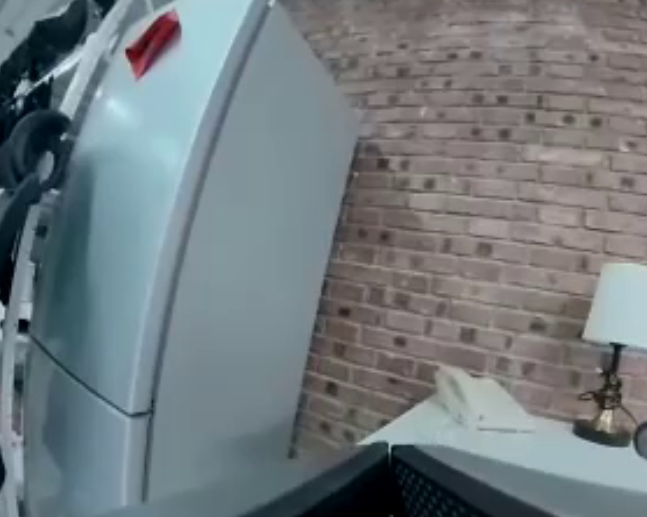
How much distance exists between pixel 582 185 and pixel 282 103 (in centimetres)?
77.3

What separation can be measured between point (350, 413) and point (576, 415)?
60.2cm

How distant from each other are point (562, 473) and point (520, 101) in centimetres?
96.1

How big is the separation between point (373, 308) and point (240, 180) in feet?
1.70

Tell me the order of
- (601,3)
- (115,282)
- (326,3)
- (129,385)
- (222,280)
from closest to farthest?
(129,385), (115,282), (222,280), (601,3), (326,3)

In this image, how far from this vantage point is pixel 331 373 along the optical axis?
1.00m

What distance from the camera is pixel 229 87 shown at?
60.4cm

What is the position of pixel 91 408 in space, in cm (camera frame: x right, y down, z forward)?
(-42.2, 26.0, 55.6)

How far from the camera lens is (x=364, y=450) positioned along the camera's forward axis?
94 millimetres

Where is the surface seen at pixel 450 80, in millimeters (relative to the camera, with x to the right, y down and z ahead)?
(388, -576, 1008)

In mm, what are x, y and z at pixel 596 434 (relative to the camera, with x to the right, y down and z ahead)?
(540, 356, 525)

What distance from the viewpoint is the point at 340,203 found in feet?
3.34

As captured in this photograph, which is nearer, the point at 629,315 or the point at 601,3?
the point at 629,315

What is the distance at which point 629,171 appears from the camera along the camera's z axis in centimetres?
70.2

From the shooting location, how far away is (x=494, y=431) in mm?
555

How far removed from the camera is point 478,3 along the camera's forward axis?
3.346 feet

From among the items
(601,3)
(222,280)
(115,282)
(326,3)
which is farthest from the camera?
(326,3)

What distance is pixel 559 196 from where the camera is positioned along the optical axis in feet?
2.57

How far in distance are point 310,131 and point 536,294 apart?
69.1cm

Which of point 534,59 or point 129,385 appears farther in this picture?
point 534,59

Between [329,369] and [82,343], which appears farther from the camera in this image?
[329,369]

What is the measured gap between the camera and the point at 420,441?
48.1 cm

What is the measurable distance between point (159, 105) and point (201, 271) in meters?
0.33
